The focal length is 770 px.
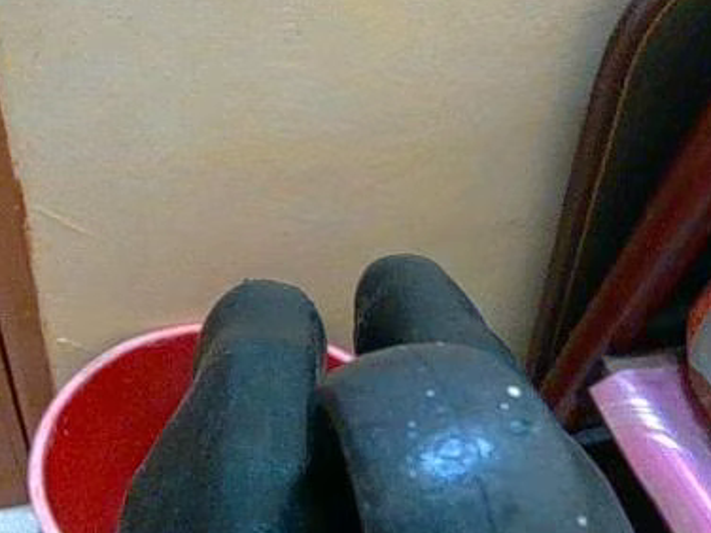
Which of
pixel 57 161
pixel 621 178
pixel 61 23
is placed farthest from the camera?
pixel 621 178

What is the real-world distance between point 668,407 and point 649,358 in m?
0.05

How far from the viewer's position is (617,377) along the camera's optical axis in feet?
2.02

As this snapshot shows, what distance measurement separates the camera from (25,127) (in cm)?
48.4

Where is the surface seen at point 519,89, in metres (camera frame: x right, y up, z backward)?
(0.119, 0.130, -0.576)

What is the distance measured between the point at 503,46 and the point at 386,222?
0.541 feet

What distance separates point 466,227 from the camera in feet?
2.18

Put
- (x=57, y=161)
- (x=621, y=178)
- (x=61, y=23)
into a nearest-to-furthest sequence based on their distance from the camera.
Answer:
(x=61, y=23) < (x=57, y=161) < (x=621, y=178)

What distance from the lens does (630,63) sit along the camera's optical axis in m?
0.53

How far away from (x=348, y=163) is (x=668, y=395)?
0.981 feet

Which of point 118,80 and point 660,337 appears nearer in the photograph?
point 118,80

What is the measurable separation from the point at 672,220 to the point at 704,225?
0.80 inches

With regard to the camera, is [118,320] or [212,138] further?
[118,320]

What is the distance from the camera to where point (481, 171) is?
0.62 metres

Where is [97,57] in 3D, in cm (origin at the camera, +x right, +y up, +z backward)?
(-16.0, 13.0, -46.4)

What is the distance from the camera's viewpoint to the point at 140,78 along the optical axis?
483mm

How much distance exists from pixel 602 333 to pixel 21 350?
48.1cm

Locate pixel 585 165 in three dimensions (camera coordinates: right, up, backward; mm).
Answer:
(169, 75, -586)

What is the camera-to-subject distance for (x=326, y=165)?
573mm

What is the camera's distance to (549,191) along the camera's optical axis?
0.66 meters

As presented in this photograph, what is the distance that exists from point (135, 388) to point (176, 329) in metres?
0.07

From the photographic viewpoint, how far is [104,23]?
17.75 inches

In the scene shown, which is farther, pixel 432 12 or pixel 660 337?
pixel 660 337
